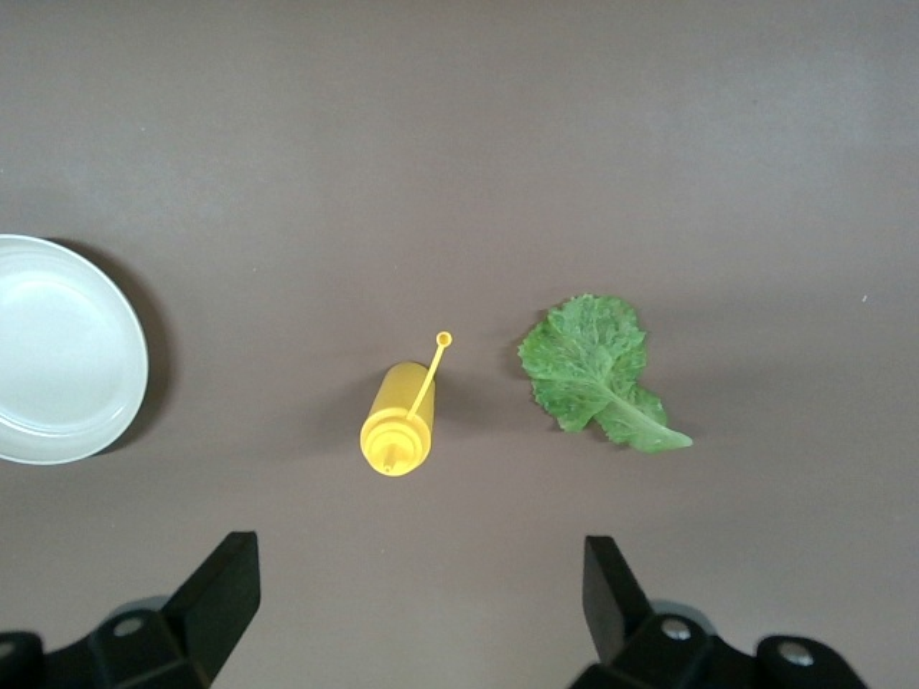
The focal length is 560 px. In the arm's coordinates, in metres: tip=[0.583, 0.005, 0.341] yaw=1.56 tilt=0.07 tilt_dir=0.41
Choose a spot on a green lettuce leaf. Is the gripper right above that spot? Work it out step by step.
Green lettuce leaf: at (585, 358)
Going straight down, the gripper lands at: (437, 346)
Offset right in the image ≈ 0.129 m
Offset up in the image ≈ -0.009 m
Image right, in the arm's axes = (cos(yaw), sin(yaw)) = (cos(1.56), sin(1.56)) = (0.011, 1.000)
Image up, in the arm's axes = (-sin(yaw), cos(yaw)) = (-1.000, 0.011)
Move = offset right * image right + offset up * image up = 0.129 * (0.011, 1.000) + (-0.009) * (-1.000, 0.011) = (0.010, 0.129) m
New position = tip + move = (0.583, 0.005) + (0.010, 0.129) = (0.593, 0.134) m
Length of the move = sqrt(0.010^2 + 0.129^2) = 0.129 m
Lined up (within 0.02 m)? 0.129 >= 0.02, so no
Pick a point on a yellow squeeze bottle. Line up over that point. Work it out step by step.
Yellow squeeze bottle: at (399, 422)
Going straight down, the gripper lands at: (437, 346)
Offset right in the image ≈ -0.024 m
Offset up in the image ≈ -0.024 m
Image right, in the arm's axes = (cos(yaw), sin(yaw)) = (cos(1.56), sin(1.56)) = (0.011, 1.000)
Image up, in the arm's axes = (-sin(yaw), cos(yaw)) = (-1.000, 0.011)
Move = offset right * image right + offset up * image up = -0.024 * (0.011, 1.000) + (-0.024) * (-1.000, 0.011) = (0.024, -0.024) m
New position = tip + move = (0.583, 0.005) + (0.024, -0.024) = (0.607, -0.019) m
Length of the move = sqrt(0.024^2 + (-0.024)^2) = 0.034 m
Lined up already (within 0.02 m)? 0.034 >= 0.02, so no
